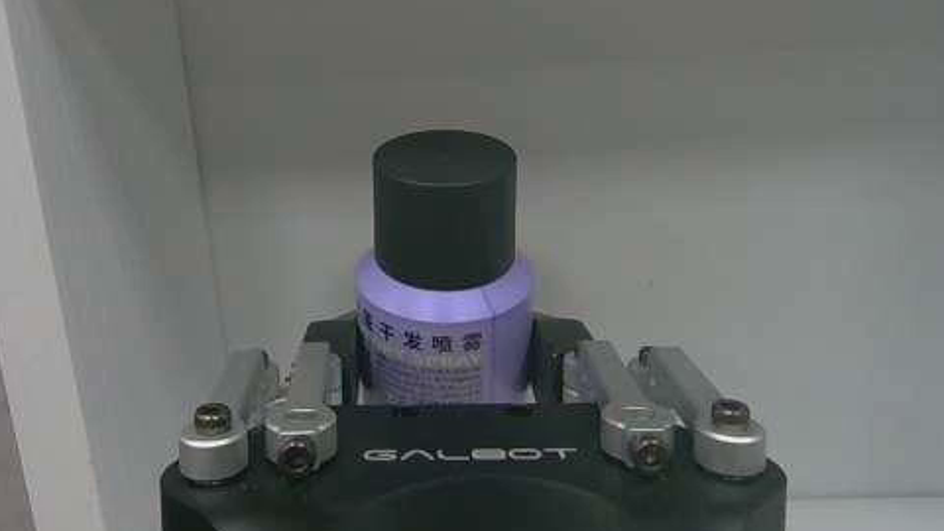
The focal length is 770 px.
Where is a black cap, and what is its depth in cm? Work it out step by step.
Pixel: (421, 233)
Edges: (374, 210), (514, 210)
Size in the image = 514 − 374 = 140 px
Real size ≈ 3.2 cm
Depth = focal length × real size / size in the image = 770 × 3.2 / 140 = 17.6 cm
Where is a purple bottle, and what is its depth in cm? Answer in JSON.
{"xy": [443, 282], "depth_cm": 17.5}
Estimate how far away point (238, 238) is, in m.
0.26
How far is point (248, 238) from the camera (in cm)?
25.6
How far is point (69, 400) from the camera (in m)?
0.17
